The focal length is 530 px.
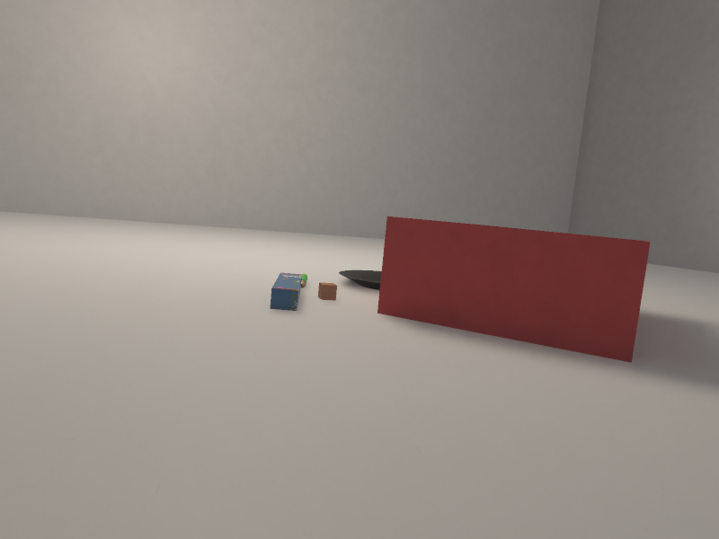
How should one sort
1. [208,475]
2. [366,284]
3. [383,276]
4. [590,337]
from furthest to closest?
[366,284] > [383,276] > [590,337] > [208,475]

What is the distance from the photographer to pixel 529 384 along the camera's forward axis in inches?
23.31

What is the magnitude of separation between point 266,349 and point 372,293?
548mm

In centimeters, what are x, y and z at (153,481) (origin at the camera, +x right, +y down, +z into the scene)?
(-12.4, 12.7, 32.0)

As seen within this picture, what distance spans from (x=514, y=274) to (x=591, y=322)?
129mm

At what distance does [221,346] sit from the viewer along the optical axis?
2.055 feet

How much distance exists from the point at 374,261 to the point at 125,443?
1577mm

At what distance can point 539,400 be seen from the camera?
54.2cm

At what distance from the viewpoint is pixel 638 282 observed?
2.415ft

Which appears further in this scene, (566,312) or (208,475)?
(566,312)

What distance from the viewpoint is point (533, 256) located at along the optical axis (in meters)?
0.801

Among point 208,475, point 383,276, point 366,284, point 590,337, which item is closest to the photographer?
point 208,475

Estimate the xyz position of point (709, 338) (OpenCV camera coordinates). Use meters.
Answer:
(0.662, 0.130, 1.006)

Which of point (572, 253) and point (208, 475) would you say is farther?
point (572, 253)

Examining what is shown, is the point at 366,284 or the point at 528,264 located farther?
the point at 366,284

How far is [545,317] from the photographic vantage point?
79.7 cm

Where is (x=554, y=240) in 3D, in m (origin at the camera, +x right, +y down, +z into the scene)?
(0.289, -0.043, 0.785)

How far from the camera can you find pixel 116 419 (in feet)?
1.315

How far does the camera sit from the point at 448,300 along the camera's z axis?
34.19 inches

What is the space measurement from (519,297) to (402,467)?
1.654 feet

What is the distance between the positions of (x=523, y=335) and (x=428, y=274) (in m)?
0.179

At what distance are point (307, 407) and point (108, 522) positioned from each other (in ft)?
0.671

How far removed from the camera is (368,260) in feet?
6.455
